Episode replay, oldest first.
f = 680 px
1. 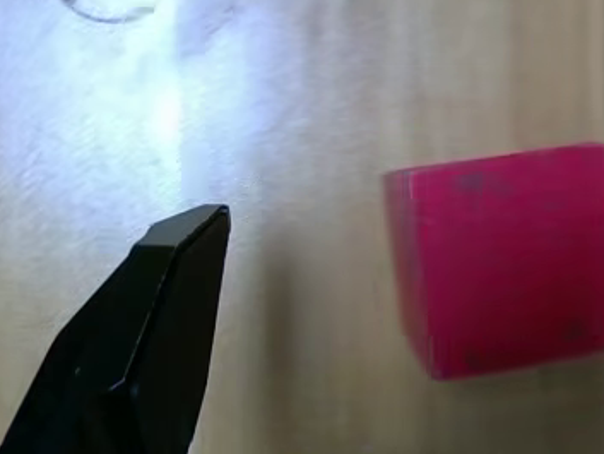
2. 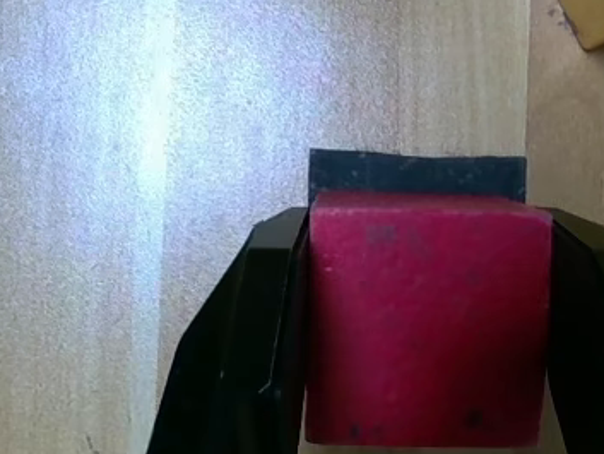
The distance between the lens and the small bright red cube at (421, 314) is eleven centimetres.
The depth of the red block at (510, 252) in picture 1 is twelve centimetres.
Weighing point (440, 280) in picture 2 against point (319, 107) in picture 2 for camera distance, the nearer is point (440, 280) in picture 2.
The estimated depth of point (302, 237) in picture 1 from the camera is sixteen centimetres.
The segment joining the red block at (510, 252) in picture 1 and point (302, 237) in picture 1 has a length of six centimetres.
